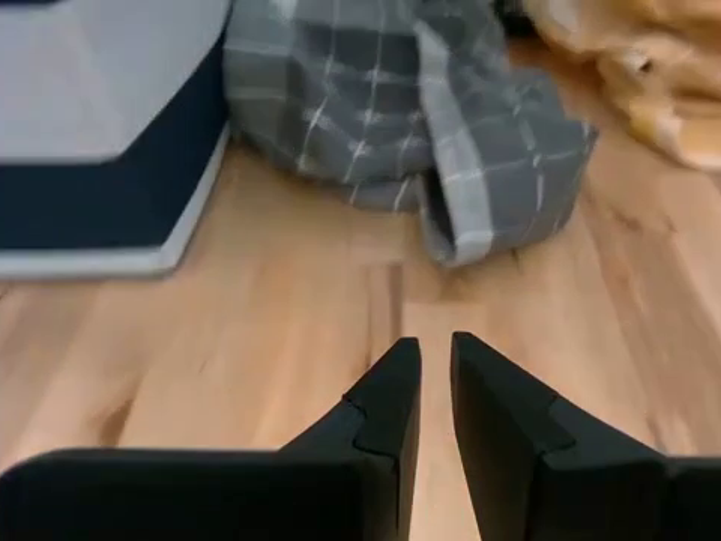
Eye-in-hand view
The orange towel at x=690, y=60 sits 14.4in from the camera.
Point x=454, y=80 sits 11.5in from the camera.
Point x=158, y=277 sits 12.0in from the camera.
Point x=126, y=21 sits 8.7in from the camera.
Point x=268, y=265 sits 12.1in from the camera.
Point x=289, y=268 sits 12.0in from the camera.
